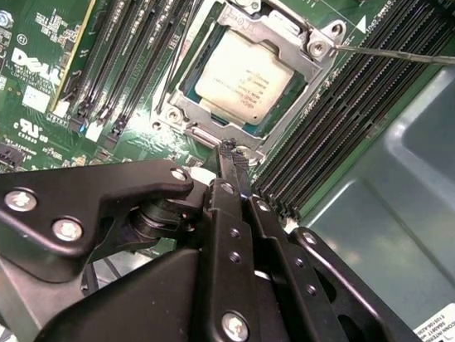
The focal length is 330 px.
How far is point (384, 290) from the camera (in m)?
0.15
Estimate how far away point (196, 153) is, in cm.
20.4
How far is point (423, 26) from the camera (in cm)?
16.6
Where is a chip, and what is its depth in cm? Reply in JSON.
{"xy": [244, 78], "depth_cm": 17.3}
